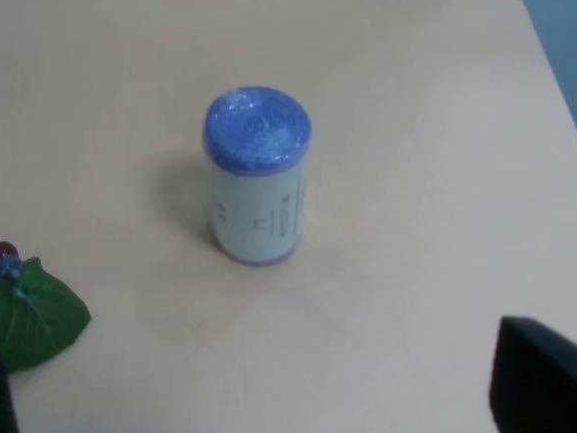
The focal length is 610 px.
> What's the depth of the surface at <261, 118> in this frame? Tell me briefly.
34.0 cm or so.
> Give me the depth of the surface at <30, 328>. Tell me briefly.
Roughly 35.5 cm.
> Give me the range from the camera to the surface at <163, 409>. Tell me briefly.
36.0 cm or so.
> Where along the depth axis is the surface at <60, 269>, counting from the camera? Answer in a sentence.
I'd say 41.0 cm.
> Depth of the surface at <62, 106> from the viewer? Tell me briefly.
Maybe 49.4 cm.
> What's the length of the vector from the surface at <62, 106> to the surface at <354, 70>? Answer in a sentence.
My estimate is 24.4 cm.
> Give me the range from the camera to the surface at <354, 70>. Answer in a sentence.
That's 53.6 cm.
